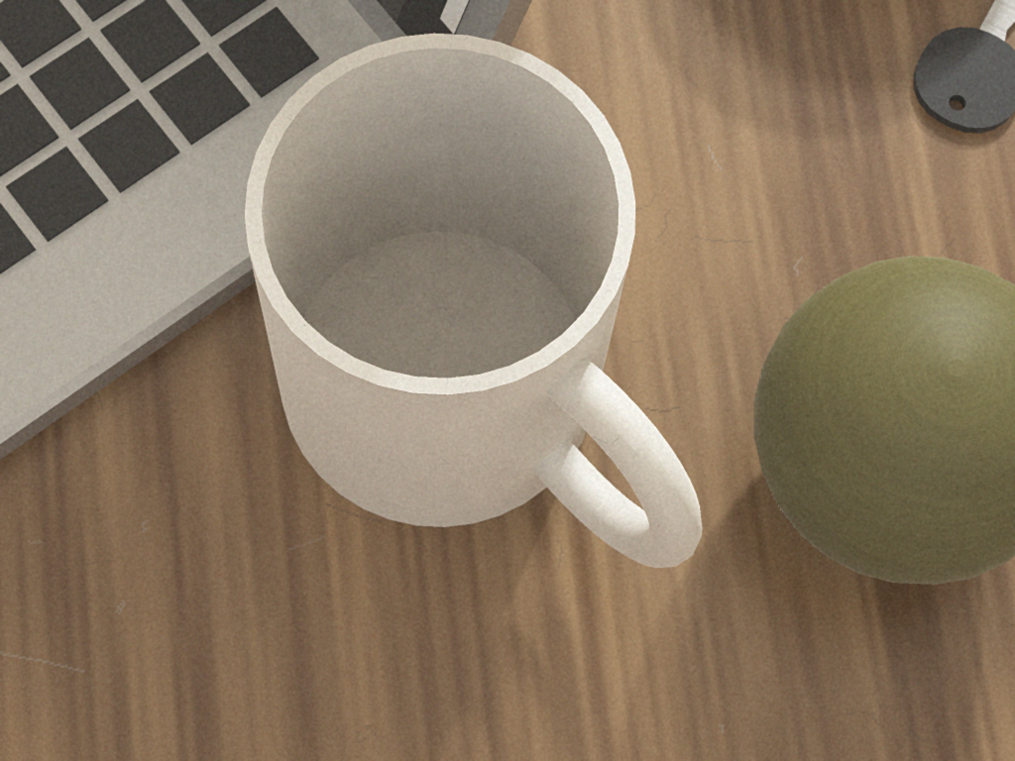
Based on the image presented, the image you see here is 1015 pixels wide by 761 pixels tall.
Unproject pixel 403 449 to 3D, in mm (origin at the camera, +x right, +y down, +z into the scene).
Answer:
(-20, 13, 404)

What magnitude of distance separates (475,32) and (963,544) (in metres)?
0.148

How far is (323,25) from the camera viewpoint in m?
0.481

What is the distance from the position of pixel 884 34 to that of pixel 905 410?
0.429 feet

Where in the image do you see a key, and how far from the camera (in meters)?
[970, 73], 0.492 meters

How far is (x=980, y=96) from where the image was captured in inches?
19.31

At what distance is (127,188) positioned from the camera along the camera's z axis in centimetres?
46.6

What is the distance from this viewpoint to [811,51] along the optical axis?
19.53 inches

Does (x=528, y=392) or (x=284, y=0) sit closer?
(x=528, y=392)

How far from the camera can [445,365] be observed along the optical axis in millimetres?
464

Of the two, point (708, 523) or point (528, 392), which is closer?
point (528, 392)

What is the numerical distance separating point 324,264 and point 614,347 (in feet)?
0.218

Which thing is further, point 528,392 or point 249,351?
point 249,351

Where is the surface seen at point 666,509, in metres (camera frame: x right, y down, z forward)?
(0.029, 0.023, 0.387)

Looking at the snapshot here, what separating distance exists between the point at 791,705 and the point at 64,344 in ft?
0.564

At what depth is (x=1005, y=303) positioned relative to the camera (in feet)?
1.355

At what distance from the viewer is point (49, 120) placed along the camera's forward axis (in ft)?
1.545

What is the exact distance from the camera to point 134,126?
1.542 feet
